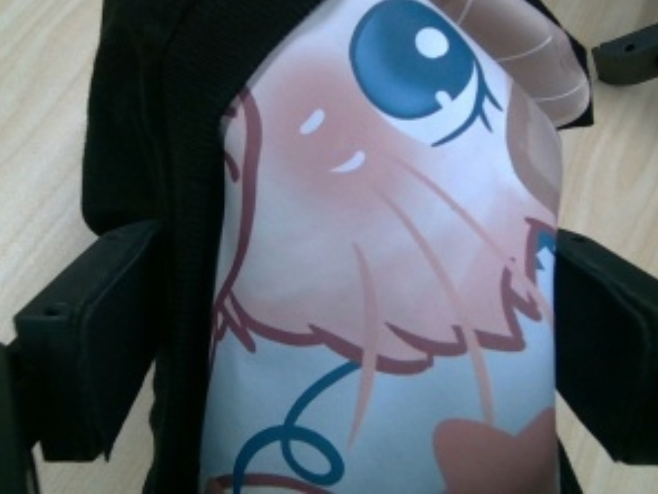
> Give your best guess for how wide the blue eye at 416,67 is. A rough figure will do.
1 inch.
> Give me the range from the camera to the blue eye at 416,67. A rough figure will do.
3 inches.
